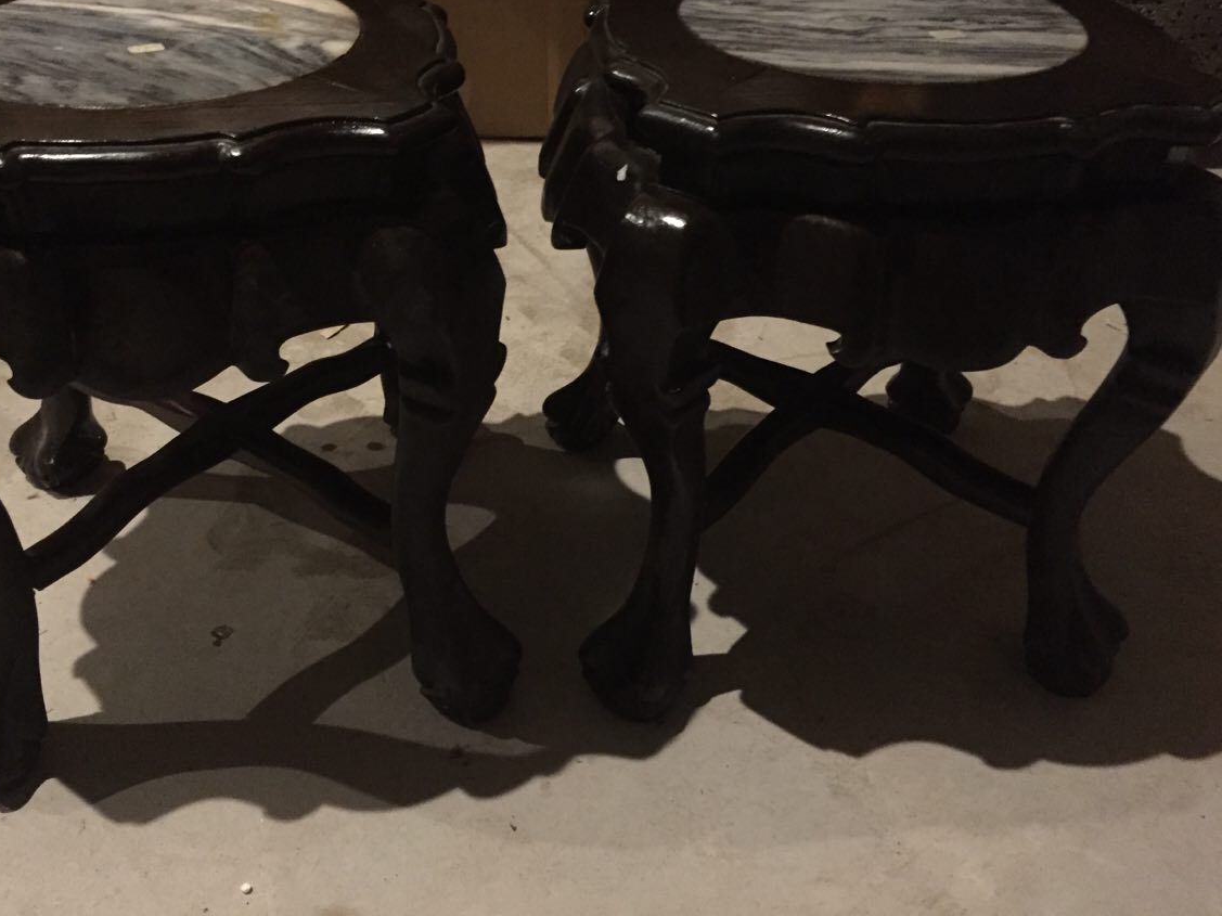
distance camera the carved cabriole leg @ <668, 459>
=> 121.0 centimetres.
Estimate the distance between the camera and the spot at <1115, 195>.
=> 113.2 centimetres.
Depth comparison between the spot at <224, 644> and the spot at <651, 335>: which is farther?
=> The spot at <224, 644>.
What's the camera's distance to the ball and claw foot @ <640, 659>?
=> 129.4 centimetres.
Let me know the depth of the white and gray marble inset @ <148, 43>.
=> 119.7 centimetres.
